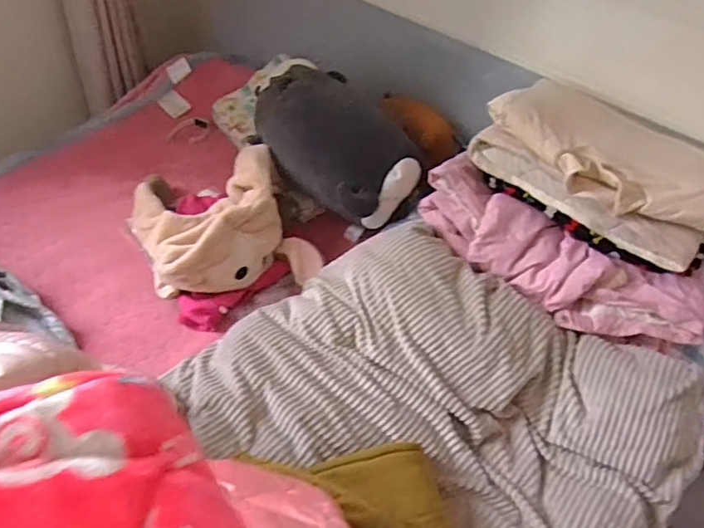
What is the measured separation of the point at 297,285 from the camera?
1087 mm

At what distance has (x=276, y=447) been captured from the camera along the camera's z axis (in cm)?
82.7

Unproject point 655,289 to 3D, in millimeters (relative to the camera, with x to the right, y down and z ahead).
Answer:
(498, 42, 930)

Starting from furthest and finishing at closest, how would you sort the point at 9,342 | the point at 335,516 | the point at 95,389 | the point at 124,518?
the point at 9,342 → the point at 335,516 → the point at 95,389 → the point at 124,518

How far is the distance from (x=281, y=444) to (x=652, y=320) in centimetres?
62.2

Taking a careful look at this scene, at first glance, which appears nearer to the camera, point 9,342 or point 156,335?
point 9,342

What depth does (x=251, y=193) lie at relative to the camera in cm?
105.7

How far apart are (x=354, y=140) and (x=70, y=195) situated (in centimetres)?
66.4

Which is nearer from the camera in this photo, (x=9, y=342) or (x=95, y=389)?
(x=95, y=389)

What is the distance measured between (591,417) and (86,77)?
1.522m

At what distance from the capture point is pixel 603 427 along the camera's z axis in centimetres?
85.5

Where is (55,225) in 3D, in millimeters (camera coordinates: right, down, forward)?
(-636, -83, 1171)

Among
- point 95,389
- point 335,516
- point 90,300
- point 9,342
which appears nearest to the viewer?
point 95,389

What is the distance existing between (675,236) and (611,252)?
0.349ft

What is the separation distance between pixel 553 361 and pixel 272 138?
0.670 meters

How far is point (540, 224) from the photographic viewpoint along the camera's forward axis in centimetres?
100.8

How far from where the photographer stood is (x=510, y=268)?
38.63 inches

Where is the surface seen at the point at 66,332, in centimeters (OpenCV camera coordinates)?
(-50.9, 12.2, 97.7)

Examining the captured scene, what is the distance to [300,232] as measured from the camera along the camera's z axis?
123.0 cm

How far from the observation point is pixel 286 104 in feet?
3.609

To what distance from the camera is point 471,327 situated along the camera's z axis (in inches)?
35.57

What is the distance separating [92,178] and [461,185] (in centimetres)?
84.1

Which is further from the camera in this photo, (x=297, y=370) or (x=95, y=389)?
(x=297, y=370)
